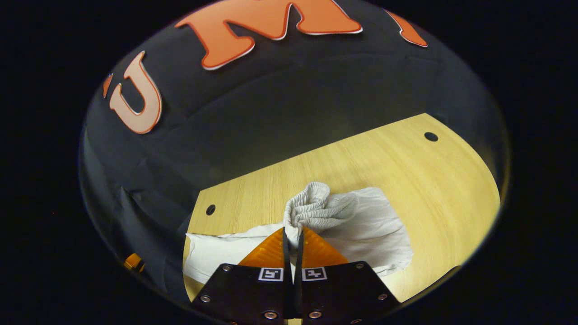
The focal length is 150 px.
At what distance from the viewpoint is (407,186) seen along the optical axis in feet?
1.204

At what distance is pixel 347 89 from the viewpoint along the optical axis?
1.265 ft

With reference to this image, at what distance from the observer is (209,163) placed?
56.3cm

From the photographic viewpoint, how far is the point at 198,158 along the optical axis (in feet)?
1.738

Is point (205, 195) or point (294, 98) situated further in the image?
point (205, 195)

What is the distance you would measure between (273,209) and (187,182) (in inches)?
17.89

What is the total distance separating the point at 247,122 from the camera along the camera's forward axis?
1.523 feet

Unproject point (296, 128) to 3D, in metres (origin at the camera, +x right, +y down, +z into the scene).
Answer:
(0.023, -0.155, 0.513)

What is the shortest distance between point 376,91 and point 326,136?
296 mm

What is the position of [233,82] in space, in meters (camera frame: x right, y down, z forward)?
(-0.168, -0.281, 0.339)

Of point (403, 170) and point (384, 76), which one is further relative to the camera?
point (403, 170)

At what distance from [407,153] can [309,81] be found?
0.488m

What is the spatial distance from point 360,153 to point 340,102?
25.4 centimetres

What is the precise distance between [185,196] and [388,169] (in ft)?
3.115

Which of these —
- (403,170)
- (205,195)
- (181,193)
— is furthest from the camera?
(205,195)

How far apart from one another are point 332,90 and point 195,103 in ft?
1.489

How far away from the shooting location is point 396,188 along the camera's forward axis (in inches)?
15.08

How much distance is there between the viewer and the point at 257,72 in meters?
0.324

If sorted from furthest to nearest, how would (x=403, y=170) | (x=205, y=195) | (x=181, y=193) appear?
(x=205, y=195)
(x=181, y=193)
(x=403, y=170)

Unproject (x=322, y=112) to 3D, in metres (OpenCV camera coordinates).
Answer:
(0.112, -0.213, 0.463)

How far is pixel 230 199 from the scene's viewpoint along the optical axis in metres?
0.644

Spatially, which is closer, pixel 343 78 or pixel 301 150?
pixel 343 78

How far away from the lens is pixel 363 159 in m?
0.527
